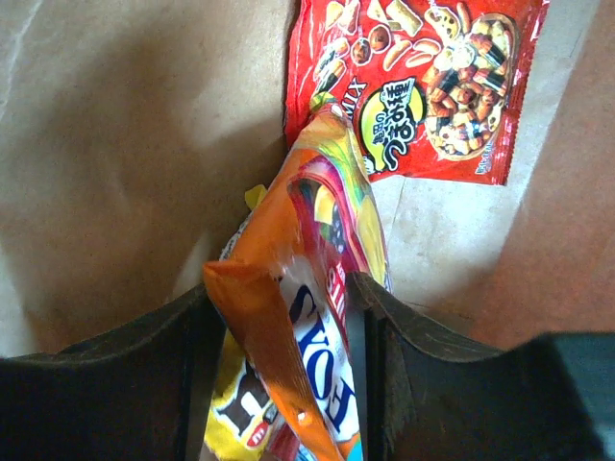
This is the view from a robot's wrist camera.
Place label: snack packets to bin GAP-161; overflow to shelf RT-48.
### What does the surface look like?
It is a mottled surface with brown and pale grey areas.

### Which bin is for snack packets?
Snack packets go to bin GAP-161.

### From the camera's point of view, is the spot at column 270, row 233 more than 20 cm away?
No.

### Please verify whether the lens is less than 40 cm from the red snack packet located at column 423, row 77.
Yes.

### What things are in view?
A red snack packet, a colorful crumpled wrapper or packet between the jaws, and two dark gripper jaws are in view.

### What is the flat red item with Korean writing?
It is a packet of mixed snacks.

